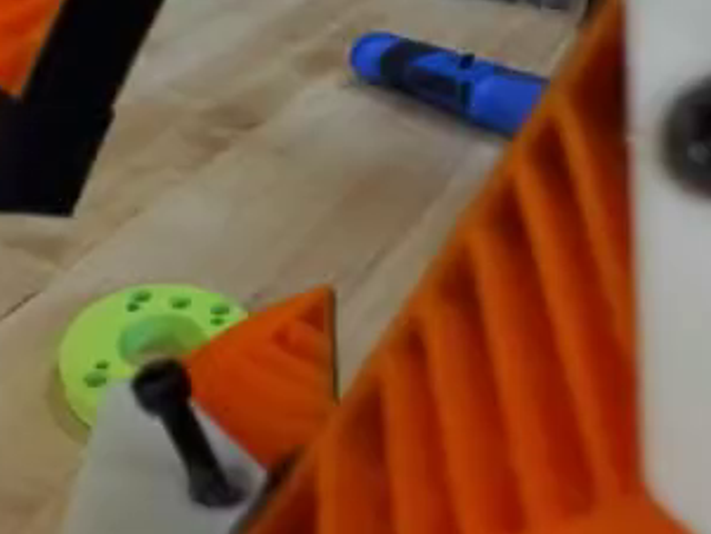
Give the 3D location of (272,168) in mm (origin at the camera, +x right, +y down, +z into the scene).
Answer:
(-52, -62, 544)

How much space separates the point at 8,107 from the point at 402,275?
0.315 meters

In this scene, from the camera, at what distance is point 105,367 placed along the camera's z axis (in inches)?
14.47

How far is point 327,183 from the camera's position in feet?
1.763

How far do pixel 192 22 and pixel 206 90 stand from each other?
131 mm

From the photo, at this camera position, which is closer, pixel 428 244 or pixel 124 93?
pixel 428 244

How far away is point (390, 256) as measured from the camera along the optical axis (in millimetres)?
482

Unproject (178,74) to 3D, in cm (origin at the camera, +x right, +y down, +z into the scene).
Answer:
(-13.2, -14.4, 64.0)

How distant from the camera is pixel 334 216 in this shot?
50.7cm

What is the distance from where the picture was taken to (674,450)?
3.34 inches

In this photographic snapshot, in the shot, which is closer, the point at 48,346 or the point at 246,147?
the point at 48,346

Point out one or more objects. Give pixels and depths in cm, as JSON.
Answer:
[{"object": "black screw", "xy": [178, 428], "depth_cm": 12.9}]

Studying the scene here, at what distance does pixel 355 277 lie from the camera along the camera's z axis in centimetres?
46.3

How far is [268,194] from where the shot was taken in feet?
1.701

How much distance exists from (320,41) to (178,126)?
0.190 m

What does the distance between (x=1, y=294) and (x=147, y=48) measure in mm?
307

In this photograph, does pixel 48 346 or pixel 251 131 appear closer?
pixel 48 346

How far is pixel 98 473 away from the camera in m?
0.133
